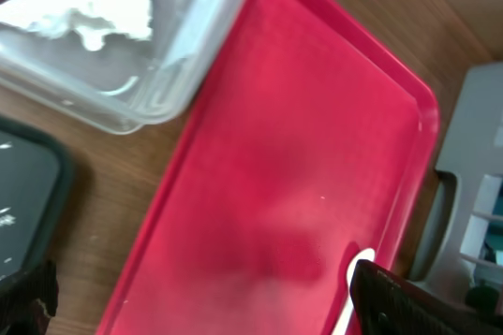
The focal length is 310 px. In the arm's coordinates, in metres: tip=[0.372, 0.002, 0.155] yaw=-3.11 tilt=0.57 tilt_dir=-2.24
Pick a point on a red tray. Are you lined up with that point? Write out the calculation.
Red tray: at (290, 185)
Spot straight below the gripper: (127, 202)
Gap right in the picture ~ 0.162 m
Gap up in the picture ~ 0.010 m
Picture right, in the arm's axes = (cos(yaw), sin(yaw)) = (cos(-3.11), sin(-3.11)) = (-1.000, -0.032)
Picture up, in the arm's axes = (-sin(yaw), cos(yaw)) = (0.032, -1.000)
Move = gap right * picture right + gap up * picture up = 0.162 * (-1.000, -0.032) + 0.010 * (0.032, -1.000) = (-0.162, -0.015) m
Target = tip + move = (0.372, 0.002) + (-0.162, -0.015) = (0.210, -0.013) m
Distance to move = sqrt((-0.162)**2 + (-0.015)**2) = 0.163 m
Lined up (within 0.02 m)? 0.163 >= 0.02, so no
